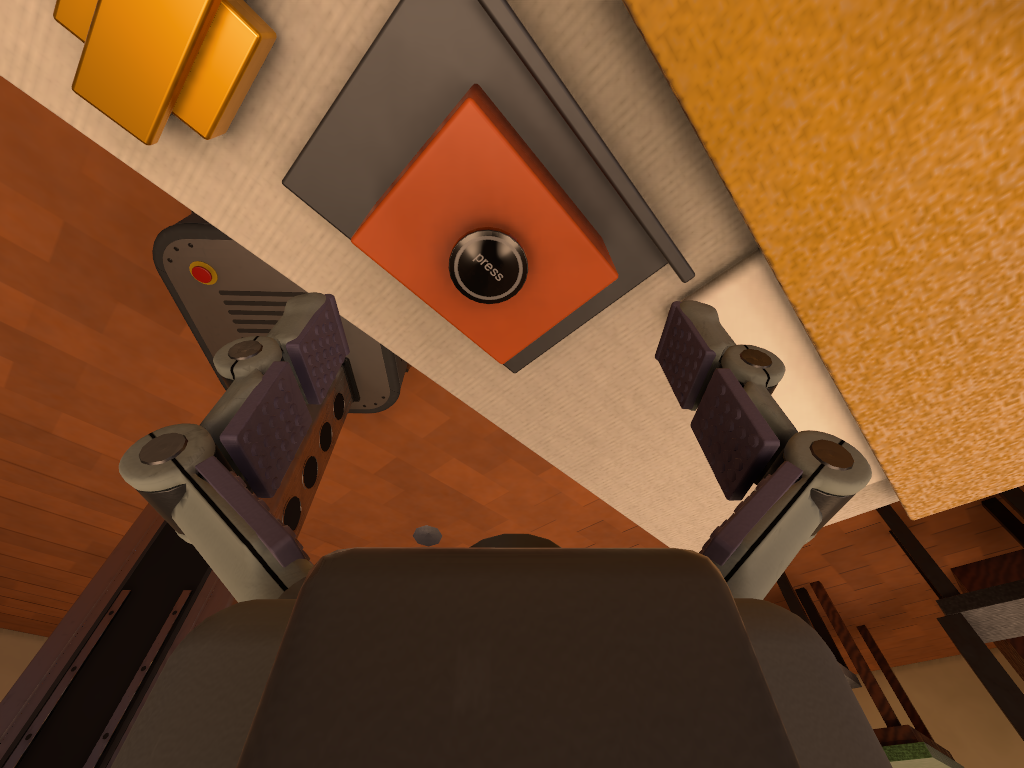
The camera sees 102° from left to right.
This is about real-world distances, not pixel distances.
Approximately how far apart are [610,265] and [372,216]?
4.33 inches

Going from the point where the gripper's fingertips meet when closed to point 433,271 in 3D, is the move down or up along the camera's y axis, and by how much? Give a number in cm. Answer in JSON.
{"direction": "up", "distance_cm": 3.4}

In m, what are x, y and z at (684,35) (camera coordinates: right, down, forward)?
(0.067, -0.135, 0.161)

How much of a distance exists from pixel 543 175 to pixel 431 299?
0.255 ft

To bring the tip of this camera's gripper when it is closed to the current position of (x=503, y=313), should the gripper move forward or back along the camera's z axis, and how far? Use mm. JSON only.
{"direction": "forward", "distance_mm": 74}

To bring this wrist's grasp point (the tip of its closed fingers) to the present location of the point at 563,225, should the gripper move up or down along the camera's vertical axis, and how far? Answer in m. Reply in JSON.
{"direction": "up", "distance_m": 0.050}

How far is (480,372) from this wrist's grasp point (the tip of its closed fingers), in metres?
0.174

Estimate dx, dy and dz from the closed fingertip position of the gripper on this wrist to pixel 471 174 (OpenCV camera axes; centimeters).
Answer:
(-1.4, -6.6, 3.0)

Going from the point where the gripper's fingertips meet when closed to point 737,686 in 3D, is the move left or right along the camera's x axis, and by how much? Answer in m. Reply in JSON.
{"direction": "right", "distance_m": 0.016}

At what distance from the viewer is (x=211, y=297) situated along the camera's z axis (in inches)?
32.05

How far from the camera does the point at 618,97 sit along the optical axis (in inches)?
7.82

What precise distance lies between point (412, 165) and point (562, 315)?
97 millimetres

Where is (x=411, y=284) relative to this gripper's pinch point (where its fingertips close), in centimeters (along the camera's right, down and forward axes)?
(-4.6, -2.9, 6.2)

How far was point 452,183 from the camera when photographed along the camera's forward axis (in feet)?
0.561

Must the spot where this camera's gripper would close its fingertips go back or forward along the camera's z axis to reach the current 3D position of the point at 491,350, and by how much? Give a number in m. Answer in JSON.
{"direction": "forward", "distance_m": 0.089}

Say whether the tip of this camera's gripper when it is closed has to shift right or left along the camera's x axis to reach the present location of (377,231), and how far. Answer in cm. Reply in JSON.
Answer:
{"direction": "left", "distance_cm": 5.7}

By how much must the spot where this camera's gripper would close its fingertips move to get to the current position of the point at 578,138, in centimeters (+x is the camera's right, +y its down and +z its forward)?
(3.2, -9.1, 4.8)

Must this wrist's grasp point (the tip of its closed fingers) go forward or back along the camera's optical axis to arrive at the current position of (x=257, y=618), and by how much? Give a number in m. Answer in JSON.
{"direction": "back", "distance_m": 0.092}

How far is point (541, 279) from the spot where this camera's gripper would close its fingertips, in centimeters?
7.1

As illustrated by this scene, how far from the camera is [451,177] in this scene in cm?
16.9
